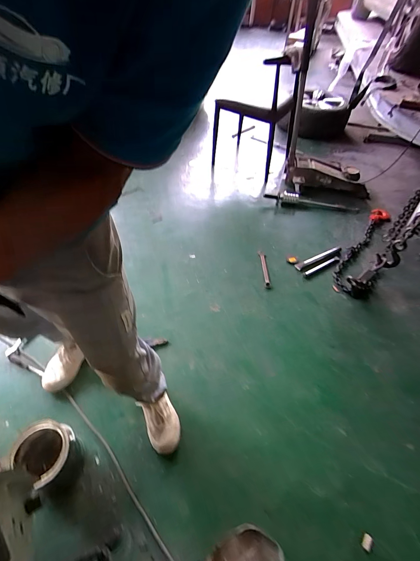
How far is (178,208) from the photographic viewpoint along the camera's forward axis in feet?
6.060

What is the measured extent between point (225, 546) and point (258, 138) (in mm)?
2540

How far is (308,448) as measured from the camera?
3.040 feet

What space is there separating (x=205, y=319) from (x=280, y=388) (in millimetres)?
415

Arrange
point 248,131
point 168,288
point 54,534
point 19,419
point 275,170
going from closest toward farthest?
point 54,534 → point 19,419 → point 168,288 → point 275,170 → point 248,131

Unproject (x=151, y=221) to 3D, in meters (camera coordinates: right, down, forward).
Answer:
(-0.360, -0.360, 1.713)

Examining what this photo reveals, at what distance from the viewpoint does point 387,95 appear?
1591mm

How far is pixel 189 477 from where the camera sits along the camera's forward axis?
2.887ft

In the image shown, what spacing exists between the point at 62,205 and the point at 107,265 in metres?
0.157

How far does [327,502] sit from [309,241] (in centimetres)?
125.3

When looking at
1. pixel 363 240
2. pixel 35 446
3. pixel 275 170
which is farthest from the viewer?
pixel 275 170

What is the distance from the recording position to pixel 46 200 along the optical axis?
0.301 meters

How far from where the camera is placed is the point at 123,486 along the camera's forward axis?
852 mm

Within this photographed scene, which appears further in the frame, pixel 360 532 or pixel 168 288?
pixel 168 288

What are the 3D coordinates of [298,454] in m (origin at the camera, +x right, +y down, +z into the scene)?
(0.290, 0.571, 0.918)

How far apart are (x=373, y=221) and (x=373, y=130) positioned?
42.56 inches

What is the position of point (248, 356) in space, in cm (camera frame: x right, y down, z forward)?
(15.9, 31.1, 115.3)

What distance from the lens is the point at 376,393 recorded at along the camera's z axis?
1084mm

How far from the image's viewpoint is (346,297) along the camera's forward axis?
4.491 ft

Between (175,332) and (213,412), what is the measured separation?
0.355 meters

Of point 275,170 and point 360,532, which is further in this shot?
point 275,170

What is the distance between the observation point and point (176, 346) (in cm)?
116.7

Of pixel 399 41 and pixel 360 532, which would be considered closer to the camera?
pixel 360 532
